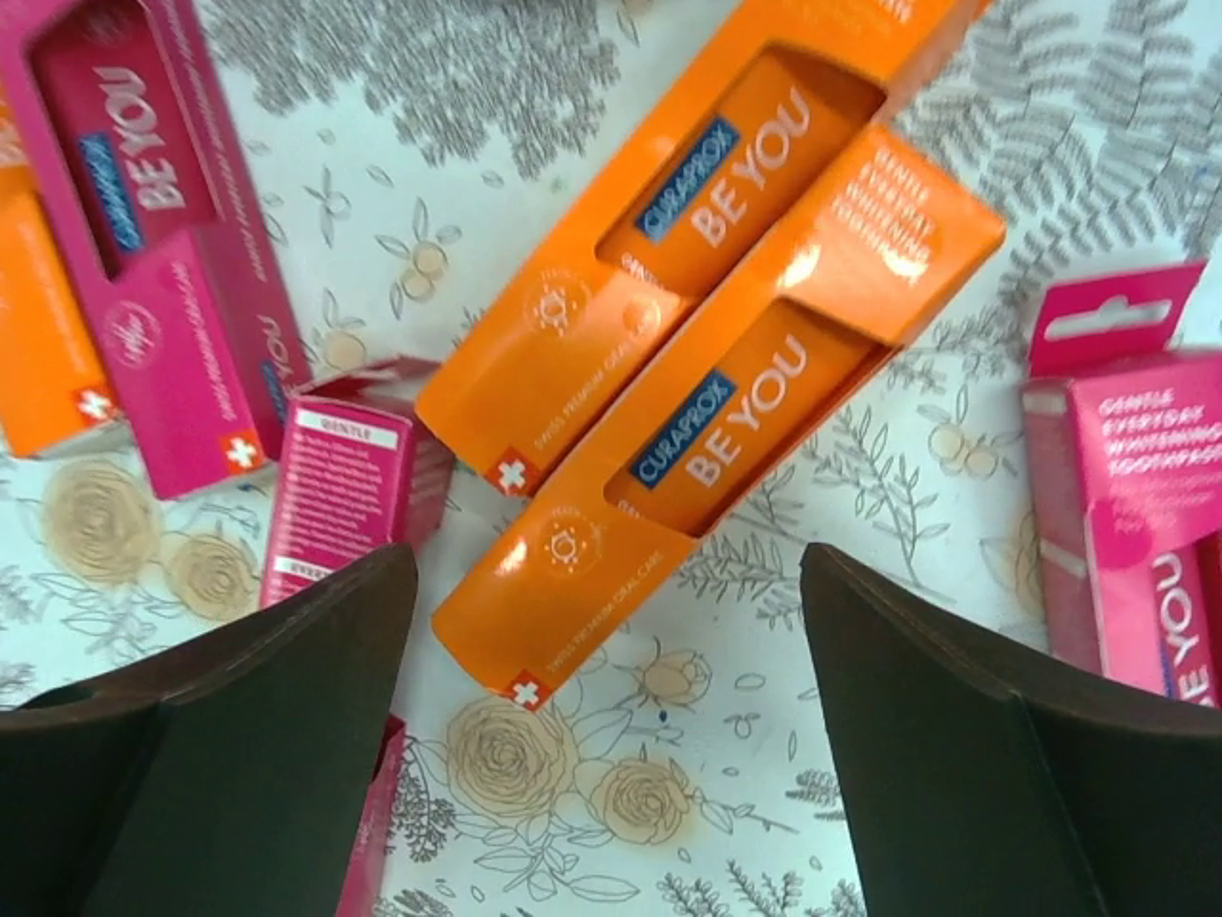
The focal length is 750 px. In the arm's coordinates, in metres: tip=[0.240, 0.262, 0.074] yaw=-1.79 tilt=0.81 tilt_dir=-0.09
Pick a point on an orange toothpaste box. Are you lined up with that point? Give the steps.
Orange toothpaste box: at (884, 239)
Going straight down, the gripper lands at: (620, 543)
Gap right in the picture ≈ 0.057 m
Gap up in the picture ≈ 0.067 m
Picture right, in the arm's axes = (cos(yaw), sin(yaw)) = (cos(-1.79), sin(-1.79)) = (-0.217, -0.976)
Picture up, in the arm's axes = (-sin(yaw), cos(yaw)) = (0.976, -0.217)
Move = gap right × picture right + gap up × picture up = 0.057 × (-0.217, -0.976) + 0.067 × (0.976, -0.217) = (0.053, -0.070) m
Goal = tip + move = (0.240, 0.262) + (0.053, -0.070) = (0.293, 0.192) m
Distance to move = √(0.053² + (-0.070)²) = 0.088 m
Lined up (within 0.02 m)? 0.088 ≥ 0.02, so no
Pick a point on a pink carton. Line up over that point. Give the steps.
Pink carton: at (111, 86)
Going straight down, the gripper lands at: (620, 543)
Gap right in the picture ≈ -0.135 m
Gap up in the picture ≈ 0.113 m
Picture right, in the arm's axes = (cos(yaw), sin(yaw)) = (cos(-1.79), sin(-1.79)) = (-0.217, -0.976)
Picture up, in the arm's axes = (-sin(yaw), cos(yaw)) = (0.976, -0.217)
Move = gap right × picture right + gap up × picture up = -0.135 × (-0.217, -0.976) + 0.113 × (0.976, -0.217) = (0.140, 0.107) m
Goal = tip + move = (0.240, 0.262) + (0.140, 0.107) = (0.380, 0.369) m
Distance to move = √(0.140² + 0.107²) = 0.176 m
Lined up to begin with (within 0.02 m)? 0.176 ≥ 0.02, so no
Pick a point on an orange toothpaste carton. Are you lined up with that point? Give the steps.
Orange toothpaste carton: at (58, 400)
Going straight down, the gripper lands at: (620, 543)
Gap right in the picture ≈ -0.147 m
Gap up in the picture ≈ 0.033 m
Picture right, in the arm's axes = (cos(yaw), sin(yaw)) = (cos(-1.79), sin(-1.79)) = (-0.217, -0.976)
Picture up, in the arm's axes = (-sin(yaw), cos(yaw)) = (0.976, -0.217)
Move = gap right × picture right + gap up × picture up = -0.147 × (-0.217, -0.976) + 0.033 × (0.976, -0.217) = (0.064, 0.136) m
Goal = tip + move = (0.240, 0.262) + (0.064, 0.136) = (0.304, 0.398) m
Distance to move = √(0.064² + 0.136²) = 0.150 m
Lined up (within 0.02 m)? 0.150 ≥ 0.02, so no
